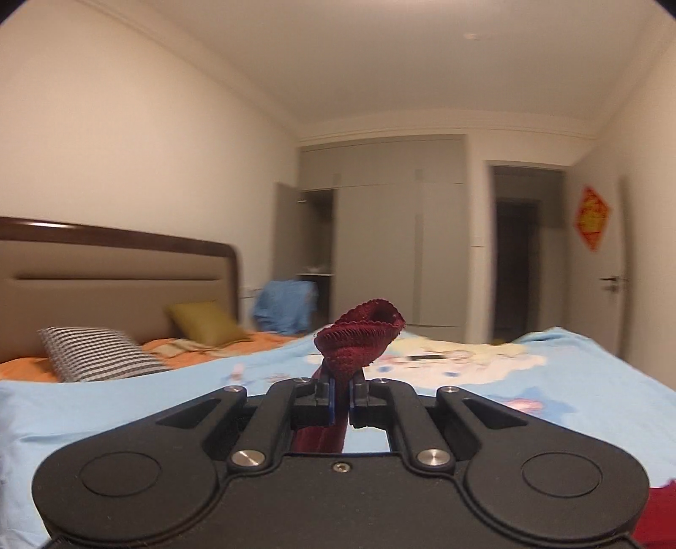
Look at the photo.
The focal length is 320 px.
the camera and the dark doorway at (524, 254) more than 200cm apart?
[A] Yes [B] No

[A] Yes

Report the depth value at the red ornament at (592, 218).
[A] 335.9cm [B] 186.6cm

[B] 186.6cm

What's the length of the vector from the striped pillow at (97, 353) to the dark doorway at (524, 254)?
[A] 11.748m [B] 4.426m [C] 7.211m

[B] 4.426m

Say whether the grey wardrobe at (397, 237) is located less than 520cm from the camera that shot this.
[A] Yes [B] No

[A] Yes

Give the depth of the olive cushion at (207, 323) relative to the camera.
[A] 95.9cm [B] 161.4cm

[B] 161.4cm

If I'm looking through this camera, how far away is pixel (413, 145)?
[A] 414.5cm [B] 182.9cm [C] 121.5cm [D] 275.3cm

[D] 275.3cm

